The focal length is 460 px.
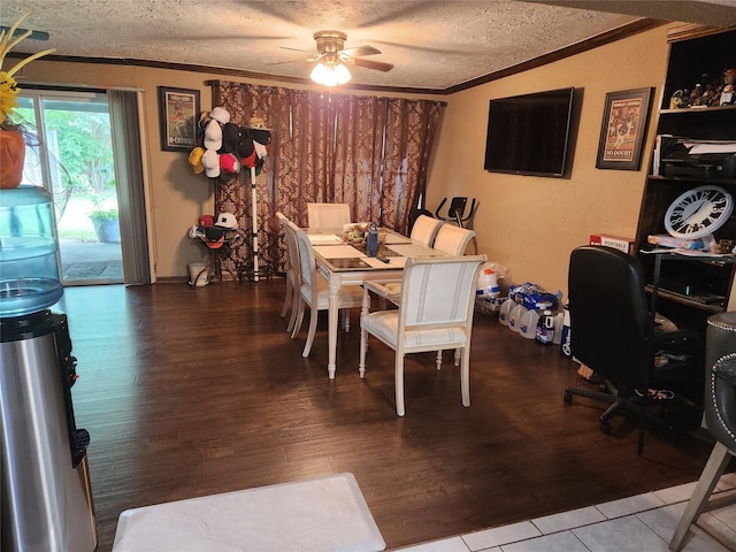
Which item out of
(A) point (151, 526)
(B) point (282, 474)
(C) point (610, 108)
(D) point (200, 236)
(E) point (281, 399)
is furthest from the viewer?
(D) point (200, 236)

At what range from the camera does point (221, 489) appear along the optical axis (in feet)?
6.84

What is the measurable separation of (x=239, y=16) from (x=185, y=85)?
2176 mm

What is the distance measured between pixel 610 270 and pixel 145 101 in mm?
4756

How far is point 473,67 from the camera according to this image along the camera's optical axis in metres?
4.54

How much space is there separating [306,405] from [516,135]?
3.29 m

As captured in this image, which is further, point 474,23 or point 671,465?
point 474,23

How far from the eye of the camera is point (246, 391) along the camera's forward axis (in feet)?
9.62

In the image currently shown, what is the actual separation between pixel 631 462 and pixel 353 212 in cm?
424

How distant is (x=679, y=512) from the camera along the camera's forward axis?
2031 millimetres

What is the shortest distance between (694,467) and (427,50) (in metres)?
3.45

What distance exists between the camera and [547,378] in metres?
3.28

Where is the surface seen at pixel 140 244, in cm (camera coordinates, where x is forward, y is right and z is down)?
(510, -251, -35)

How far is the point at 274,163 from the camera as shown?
5426mm

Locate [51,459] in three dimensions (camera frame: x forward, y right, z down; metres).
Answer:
(1.57, -1.08, 0.62)

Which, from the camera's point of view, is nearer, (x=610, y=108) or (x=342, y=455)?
(x=342, y=455)

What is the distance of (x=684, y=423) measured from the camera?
2.65m

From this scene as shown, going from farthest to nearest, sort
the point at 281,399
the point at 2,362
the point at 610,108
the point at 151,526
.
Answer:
1. the point at 610,108
2. the point at 281,399
3. the point at 151,526
4. the point at 2,362

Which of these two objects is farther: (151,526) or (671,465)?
(671,465)

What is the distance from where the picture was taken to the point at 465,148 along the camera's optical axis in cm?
556

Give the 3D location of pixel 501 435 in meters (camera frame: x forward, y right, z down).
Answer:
(2.57, 0.75, 0.89)

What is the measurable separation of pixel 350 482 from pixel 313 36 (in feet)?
10.3

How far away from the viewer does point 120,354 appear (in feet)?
11.1
